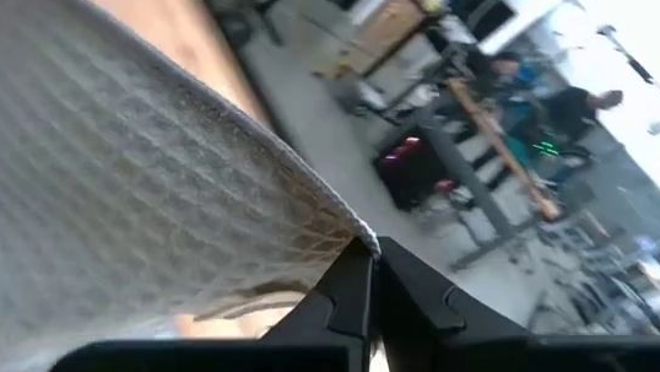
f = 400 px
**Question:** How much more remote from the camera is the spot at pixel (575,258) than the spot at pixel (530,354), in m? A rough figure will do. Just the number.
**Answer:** 3.2

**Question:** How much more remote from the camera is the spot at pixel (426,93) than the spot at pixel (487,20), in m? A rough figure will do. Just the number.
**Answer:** 0.4

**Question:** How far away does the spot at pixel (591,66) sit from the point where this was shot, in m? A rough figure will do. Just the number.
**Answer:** 3.0

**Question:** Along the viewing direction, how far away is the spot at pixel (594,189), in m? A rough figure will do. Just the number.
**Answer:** 3.0

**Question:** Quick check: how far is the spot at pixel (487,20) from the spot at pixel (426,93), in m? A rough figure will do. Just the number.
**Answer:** 0.6

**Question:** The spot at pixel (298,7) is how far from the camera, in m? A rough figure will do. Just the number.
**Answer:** 3.4

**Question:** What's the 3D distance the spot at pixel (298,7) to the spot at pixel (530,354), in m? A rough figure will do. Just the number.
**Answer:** 3.7

